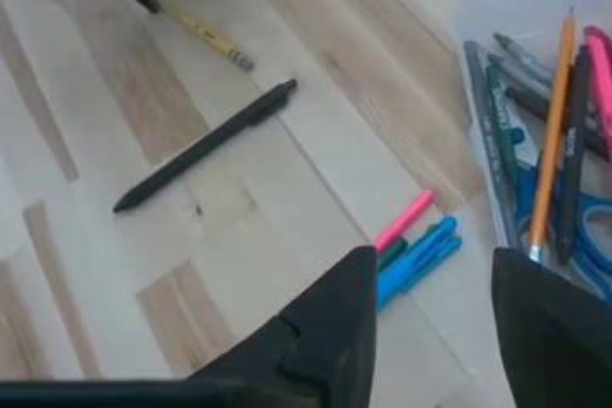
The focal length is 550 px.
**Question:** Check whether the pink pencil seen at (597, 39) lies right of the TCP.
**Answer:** yes

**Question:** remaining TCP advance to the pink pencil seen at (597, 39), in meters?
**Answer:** Along the tool axis, the pink pencil seen at (597, 39) sits beyond the tool tip by 0.264 m.

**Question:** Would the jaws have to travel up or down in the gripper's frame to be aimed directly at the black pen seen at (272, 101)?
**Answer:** In the end effector's frame, the vertical direction toward the black pen seen at (272, 101) is down.

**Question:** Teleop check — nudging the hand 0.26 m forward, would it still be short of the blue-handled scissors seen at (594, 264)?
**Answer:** no

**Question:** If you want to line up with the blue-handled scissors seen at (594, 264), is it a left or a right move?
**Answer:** For alignment with the blue-handled scissors seen at (594, 264), the direction of travel is right.

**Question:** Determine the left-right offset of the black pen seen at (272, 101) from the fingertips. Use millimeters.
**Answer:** The off-center distance of the black pen seen at (272, 101) from the gripper centerline is 86 mm left.

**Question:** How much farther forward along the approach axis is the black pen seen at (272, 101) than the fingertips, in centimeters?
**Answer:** For the fingertips to be even with the black pen seen at (272, 101), the arm must advance 27.3 cm.

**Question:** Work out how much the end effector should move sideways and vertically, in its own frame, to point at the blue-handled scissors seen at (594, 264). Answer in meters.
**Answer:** The sideways and vertical offset from the gripper's axis to the blue-handled scissors seen at (594, 264) is 0.102 m right and 0.093 m down.

